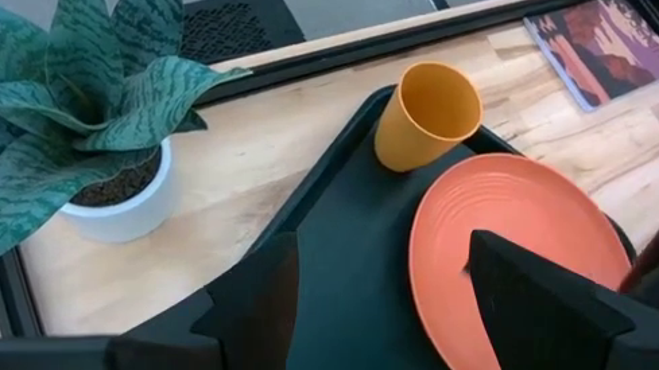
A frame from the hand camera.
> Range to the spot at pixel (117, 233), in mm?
341
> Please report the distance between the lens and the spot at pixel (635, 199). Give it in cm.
52.2
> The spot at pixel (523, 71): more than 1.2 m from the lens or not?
No
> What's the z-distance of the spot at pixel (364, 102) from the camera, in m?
0.453
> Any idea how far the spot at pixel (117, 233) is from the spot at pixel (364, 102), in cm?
26.0
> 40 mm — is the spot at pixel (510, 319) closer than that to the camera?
No
